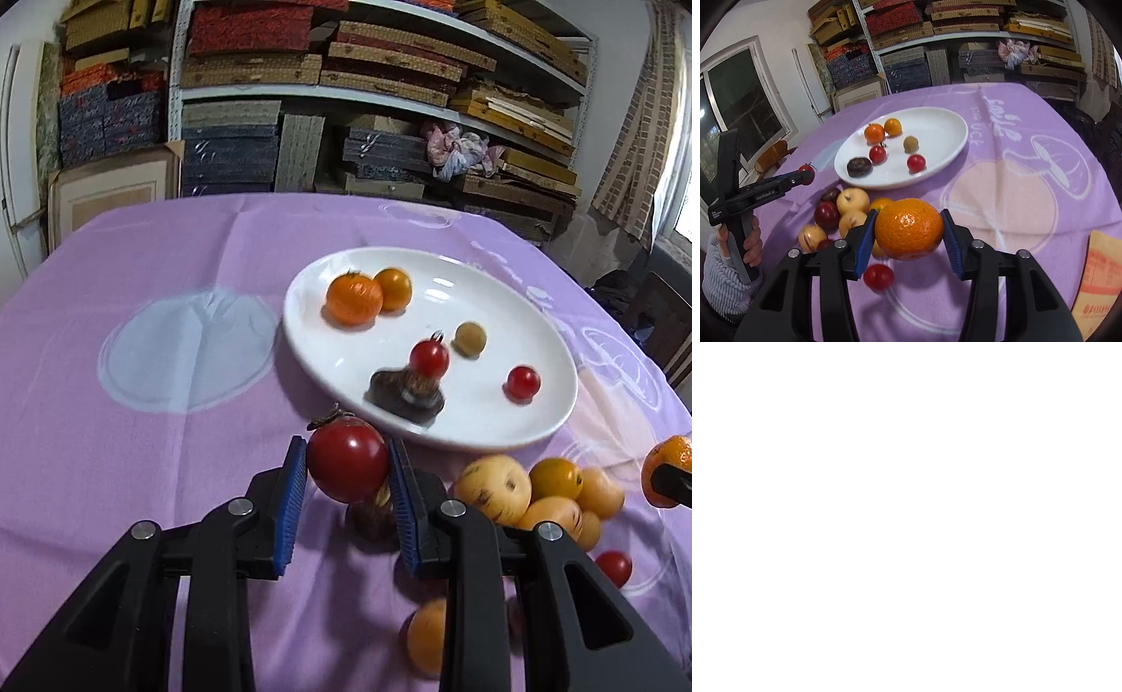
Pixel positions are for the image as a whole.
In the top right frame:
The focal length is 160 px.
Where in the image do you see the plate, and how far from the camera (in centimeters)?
(937,118), 33.6 centimeters

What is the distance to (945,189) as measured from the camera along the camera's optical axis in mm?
216

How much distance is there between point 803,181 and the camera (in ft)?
0.67

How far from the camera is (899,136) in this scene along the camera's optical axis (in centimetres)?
34.6

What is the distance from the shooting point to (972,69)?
3.376 ft

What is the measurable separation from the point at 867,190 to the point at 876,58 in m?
1.42

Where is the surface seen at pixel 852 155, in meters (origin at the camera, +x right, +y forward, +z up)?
(-0.117, 0.326, 0.037)

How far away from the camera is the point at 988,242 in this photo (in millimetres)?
145

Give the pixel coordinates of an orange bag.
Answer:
[1101,276]

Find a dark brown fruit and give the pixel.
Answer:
[859,166]

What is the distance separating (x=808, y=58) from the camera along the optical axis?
1086mm

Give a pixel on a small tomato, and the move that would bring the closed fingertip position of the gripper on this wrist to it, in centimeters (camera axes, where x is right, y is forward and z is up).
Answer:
(878,277), offset (-2.8, -0.4, -5.9)

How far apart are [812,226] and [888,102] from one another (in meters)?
0.56

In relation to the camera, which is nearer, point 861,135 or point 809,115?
point 861,135

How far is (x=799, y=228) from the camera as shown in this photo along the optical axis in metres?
0.23

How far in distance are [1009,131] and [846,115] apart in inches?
25.35

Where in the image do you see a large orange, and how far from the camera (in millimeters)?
(908, 228), 94 millimeters

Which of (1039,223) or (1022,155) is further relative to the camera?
(1022,155)

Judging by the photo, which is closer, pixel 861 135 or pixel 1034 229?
pixel 1034 229

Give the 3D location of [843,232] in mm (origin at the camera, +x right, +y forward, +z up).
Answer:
(-79, 174, -71)

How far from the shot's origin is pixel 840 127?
56.0cm

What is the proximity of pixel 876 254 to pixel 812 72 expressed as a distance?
5.889 feet
